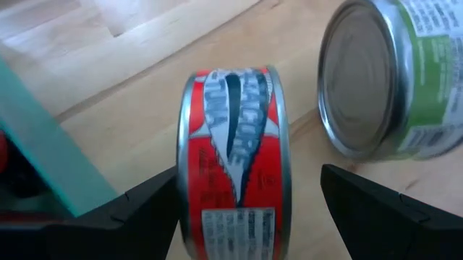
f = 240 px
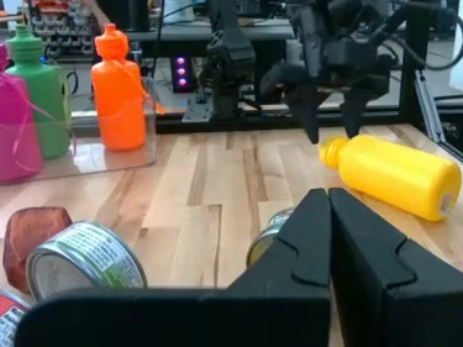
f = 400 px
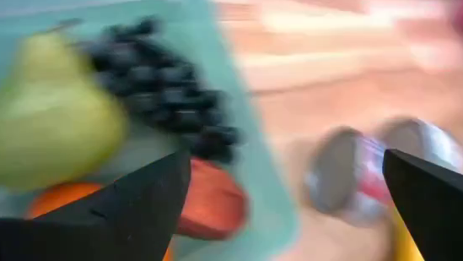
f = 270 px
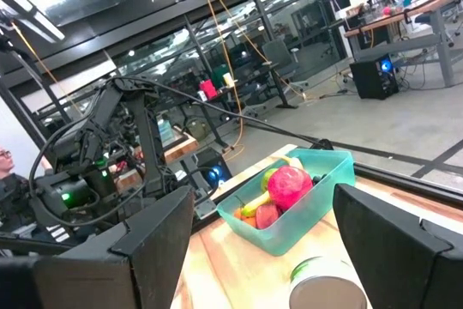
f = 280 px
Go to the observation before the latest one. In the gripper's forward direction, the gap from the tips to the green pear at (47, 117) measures 2.1 in.
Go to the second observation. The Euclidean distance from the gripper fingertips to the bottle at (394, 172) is 14.6 in.
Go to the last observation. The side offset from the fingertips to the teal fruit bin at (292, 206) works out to 2.8 in right.
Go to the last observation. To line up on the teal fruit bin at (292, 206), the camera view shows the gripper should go down.
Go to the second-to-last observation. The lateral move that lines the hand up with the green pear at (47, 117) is 5.5 in left.
